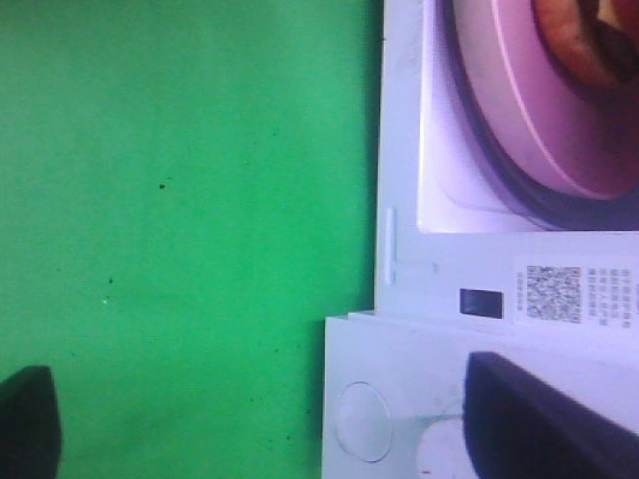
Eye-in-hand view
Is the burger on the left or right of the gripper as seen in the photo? Looks like right.
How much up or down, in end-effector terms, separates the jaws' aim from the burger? 7.0 centimeters up in the tool frame.
